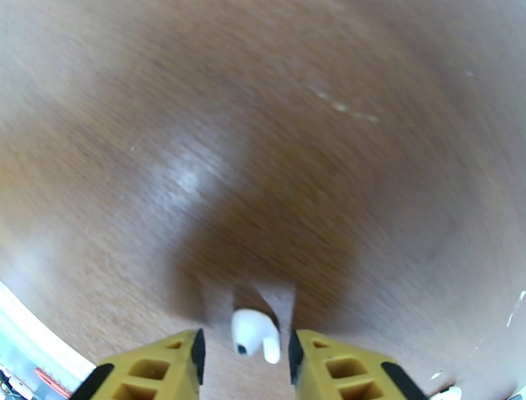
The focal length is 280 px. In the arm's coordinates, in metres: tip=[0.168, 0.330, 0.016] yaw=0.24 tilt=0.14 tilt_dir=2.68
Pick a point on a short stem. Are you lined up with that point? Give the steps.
Short stem: pixel (271, 350)
Where the gripper would land: (258, 339)
Offset right in the picture: about 0.005 m
Offset up in the picture: about -0.007 m
Picture right, in the arm's axes = (cos(yaw), sin(yaw)) = (cos(0.24), sin(0.24)) = (0.971, 0.238)
Picture up, in the arm's axes = (-sin(yaw), cos(yaw)) = (-0.238, 0.971)
Move = offset right * picture right + offset up * picture up = 0.005 * (0.971, 0.238) + (-0.007) * (-0.238, 0.971) = (0.007, -0.006) m
Goal = tip + move = (0.168, 0.330) + (0.007, -0.006) = (0.175, 0.324) m
Distance to move = sqrt(0.007^2 + (-0.006)^2) = 0.009 m
Lined up (within 0.02 m)? 0.009 < 0.02, so yes
